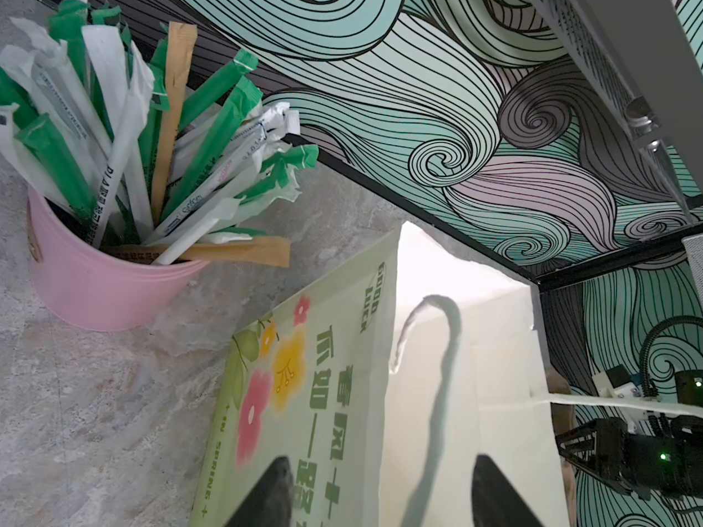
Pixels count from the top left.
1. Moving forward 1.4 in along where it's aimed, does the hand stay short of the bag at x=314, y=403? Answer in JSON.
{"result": true}
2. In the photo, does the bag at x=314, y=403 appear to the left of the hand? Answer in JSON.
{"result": true}
